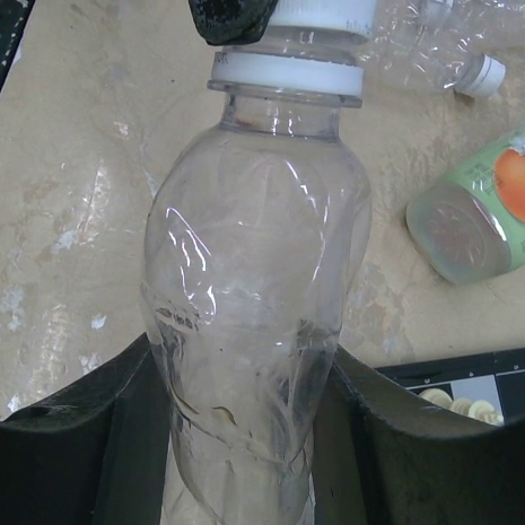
### What does the white cap measure across? Roughly is fine. Say it as you would aloud.
thirty-two millimetres

### What's the straight distance from the fruit-label bottle near (x=510, y=197) over to the white cap near (x=482, y=73)? Roughly is fine. Say it as you would aloud.
one hundred thirty-nine millimetres

### Depth-wise, the white cap or the fruit-label bottle: which comes first?
the fruit-label bottle

